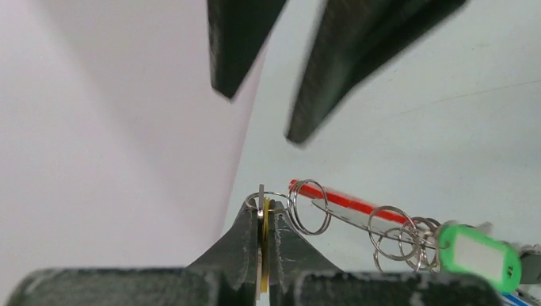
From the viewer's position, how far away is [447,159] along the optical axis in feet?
1.231

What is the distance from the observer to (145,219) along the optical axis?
24.40 inches

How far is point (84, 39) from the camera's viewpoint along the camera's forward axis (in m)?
0.570

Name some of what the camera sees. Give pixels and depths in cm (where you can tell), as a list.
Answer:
- dark key [536, 267]
- thin yellow-edged key [266, 244]
- blue key [519, 303]: 28.5 cm
- green tag [479, 256]
- keyring [344, 203]

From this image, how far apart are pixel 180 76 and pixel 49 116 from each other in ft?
0.775

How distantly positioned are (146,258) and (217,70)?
57.8 cm

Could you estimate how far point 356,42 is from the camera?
97mm

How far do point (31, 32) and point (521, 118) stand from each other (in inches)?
26.14

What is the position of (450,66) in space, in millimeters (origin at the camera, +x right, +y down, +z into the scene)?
(213, -103, 407)

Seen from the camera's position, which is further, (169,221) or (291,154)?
(169,221)

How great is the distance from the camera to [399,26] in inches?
4.60

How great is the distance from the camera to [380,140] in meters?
0.455

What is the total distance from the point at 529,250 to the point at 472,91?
0.570 ft

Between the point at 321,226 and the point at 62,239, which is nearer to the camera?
the point at 321,226

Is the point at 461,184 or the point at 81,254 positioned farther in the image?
the point at 81,254

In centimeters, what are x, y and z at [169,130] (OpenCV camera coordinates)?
(-19.3, -4.3, 64.9)

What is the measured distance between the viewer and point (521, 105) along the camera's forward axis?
1.091 ft

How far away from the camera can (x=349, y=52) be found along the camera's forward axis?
101 millimetres
